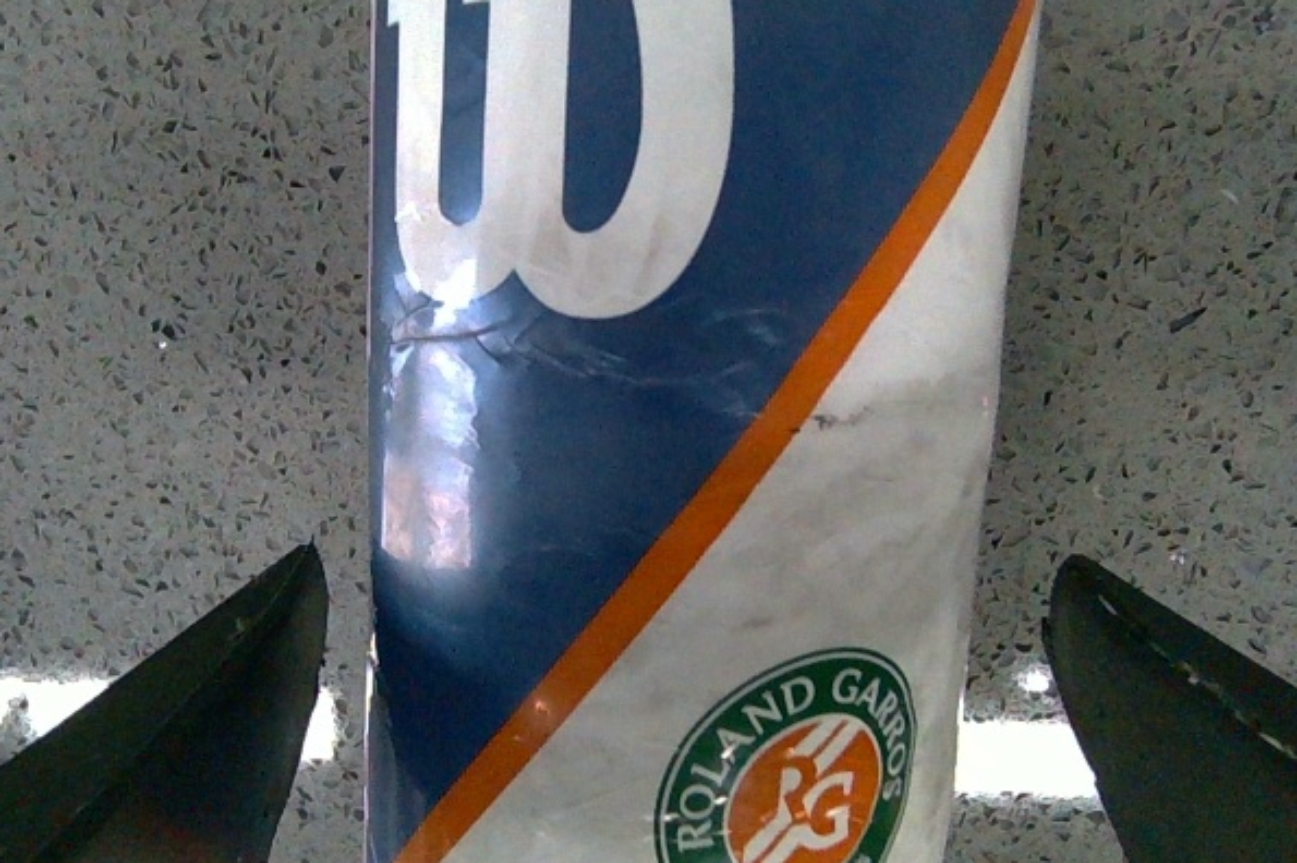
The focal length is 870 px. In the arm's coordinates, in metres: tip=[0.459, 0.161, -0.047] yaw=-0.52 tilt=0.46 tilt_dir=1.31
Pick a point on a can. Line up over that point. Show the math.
Can: pixel (702, 92)
Going straight down, the gripper lands at: (668, 575)
Error right in the picture: about 0.003 m
Error up in the picture: about 0.048 m
Picture right, in the arm's axes = (cos(yaw), sin(yaw)) = (cos(-0.52), sin(-0.52)) = (0.868, -0.497)
Picture up, in the arm's axes = (-sin(yaw), cos(yaw)) = (0.497, 0.868)
Move = error right * picture right + error up * picture up = 0.003 * (0.868, -0.497) + 0.048 * (0.497, 0.868) = (0.026, 0.040) m
Goal = tip + move = (0.459, 0.161) + (0.026, 0.040) = (0.485, 0.201) m
Length of the move = sqrt(0.026^2 + 0.040^2) = 0.048 m
Lined up before moving (within 0.02 m)? 0.048 >= 0.02, so no
